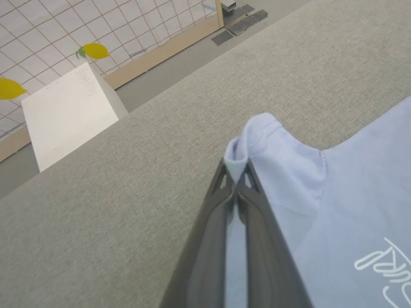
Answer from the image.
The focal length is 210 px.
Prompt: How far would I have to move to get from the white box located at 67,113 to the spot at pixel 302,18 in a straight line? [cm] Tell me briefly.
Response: ~56.6 centimeters

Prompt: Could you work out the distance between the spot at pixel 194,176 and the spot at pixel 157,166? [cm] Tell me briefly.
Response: They're about 3.9 centimeters apart.

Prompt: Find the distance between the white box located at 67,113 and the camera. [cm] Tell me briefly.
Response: It's about 55.1 centimeters away.

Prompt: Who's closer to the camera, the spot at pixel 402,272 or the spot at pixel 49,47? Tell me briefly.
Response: Pretty sure it's the spot at pixel 402,272.

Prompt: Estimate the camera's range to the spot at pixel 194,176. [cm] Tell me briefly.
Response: I'd say 19.7 centimeters.

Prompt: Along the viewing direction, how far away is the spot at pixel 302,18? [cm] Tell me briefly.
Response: 25.6 centimeters from the camera.

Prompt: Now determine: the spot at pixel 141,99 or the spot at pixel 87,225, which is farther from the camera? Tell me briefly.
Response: The spot at pixel 141,99 is deeper.

